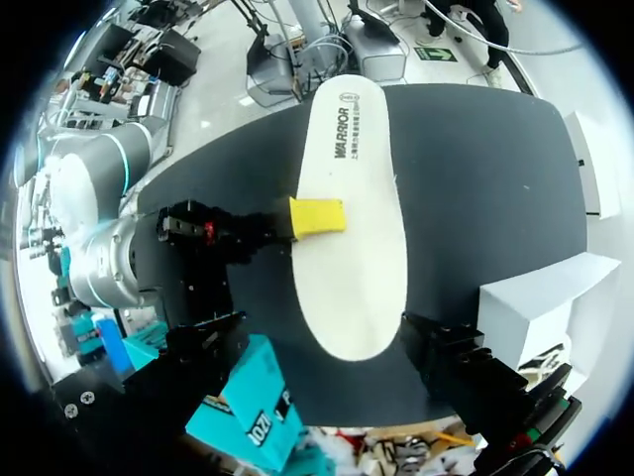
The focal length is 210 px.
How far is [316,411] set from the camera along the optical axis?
364 mm

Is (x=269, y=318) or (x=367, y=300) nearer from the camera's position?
(x=367, y=300)

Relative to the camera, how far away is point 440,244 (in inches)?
11.10

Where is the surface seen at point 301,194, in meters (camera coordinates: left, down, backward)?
(0.019, -0.038, -0.152)

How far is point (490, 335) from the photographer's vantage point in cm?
22.4

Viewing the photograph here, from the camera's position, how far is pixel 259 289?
35.3 centimetres

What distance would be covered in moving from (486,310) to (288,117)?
0.457 meters

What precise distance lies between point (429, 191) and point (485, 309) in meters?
0.209

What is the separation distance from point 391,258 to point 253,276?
276mm

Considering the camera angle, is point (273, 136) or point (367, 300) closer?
point (367, 300)

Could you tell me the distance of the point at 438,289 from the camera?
0.289m

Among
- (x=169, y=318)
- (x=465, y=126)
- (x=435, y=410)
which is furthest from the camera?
(x=435, y=410)

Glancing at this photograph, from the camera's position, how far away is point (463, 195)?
0.265m

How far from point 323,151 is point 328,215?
0.182ft

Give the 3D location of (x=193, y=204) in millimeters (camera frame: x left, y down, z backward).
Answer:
(83, -26, -111)

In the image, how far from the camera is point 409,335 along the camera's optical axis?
96 millimetres

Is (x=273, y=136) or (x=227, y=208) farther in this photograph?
(x=227, y=208)

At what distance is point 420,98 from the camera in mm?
259

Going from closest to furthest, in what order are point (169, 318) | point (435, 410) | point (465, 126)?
point (169, 318) < point (465, 126) < point (435, 410)

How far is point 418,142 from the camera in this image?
0.271m

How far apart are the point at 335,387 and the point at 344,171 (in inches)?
15.27

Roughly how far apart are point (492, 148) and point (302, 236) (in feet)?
1.155

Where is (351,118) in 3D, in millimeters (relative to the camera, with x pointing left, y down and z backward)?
(-21, -107, -152)
